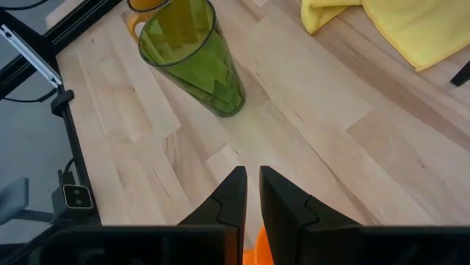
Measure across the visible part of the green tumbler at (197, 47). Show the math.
Physical size ≈ 12.4 cm
Opposite edges: (154, 14), (238, 78)
Size in the image = √((238 − 154)² + (78 − 14)²) = 106 px
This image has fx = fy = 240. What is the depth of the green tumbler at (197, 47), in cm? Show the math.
Depth = focal length × physical size ÷ size in the image = 240 × 12.4 ÷ 106 = 28.1 cm
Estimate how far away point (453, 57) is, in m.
0.298
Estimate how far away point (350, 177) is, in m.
0.290
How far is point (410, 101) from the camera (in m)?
0.297
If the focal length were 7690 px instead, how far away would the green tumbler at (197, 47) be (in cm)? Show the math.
Depth = focal length × physical size ÷ size in the image = 7690 × 12.4 ÷ 106 = 899.6 cm
